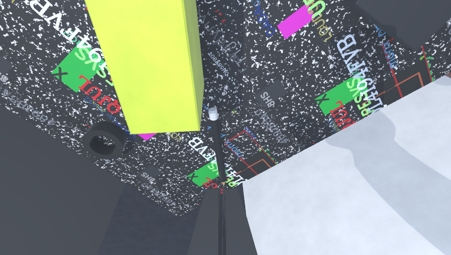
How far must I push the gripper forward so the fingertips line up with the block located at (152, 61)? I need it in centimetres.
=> 8.1 cm
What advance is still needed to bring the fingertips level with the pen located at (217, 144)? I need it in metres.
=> 0.165 m
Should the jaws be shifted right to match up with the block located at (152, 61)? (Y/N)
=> N
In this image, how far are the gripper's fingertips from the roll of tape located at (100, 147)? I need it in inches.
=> 10.0 in
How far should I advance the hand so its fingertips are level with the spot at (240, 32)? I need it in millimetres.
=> 175 mm
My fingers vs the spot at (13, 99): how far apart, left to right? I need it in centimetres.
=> left: 24.4 cm
